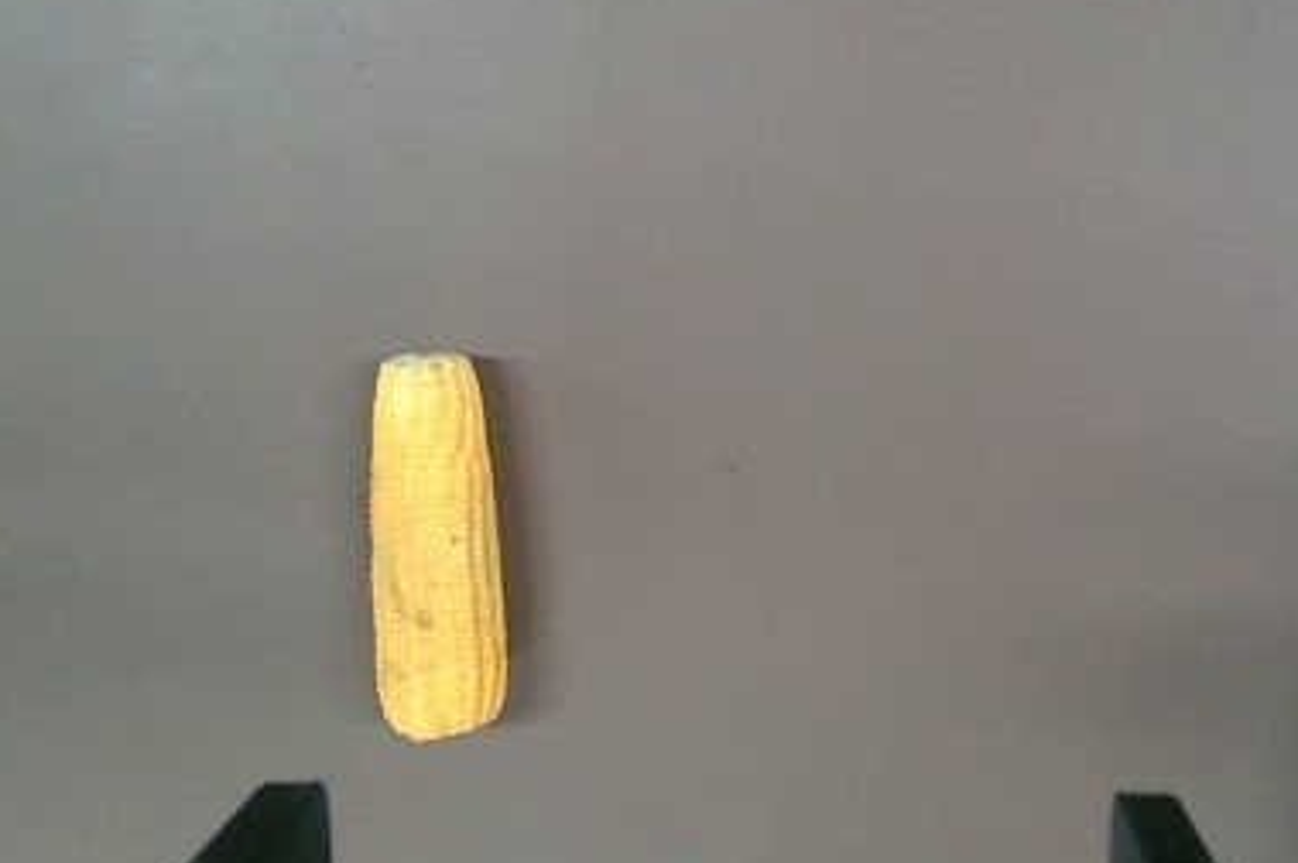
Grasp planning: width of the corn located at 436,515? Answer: Roughly 4.7 centimeters.
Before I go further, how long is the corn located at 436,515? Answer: around 15.1 centimeters
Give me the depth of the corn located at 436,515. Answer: It's 51.6 centimeters away.
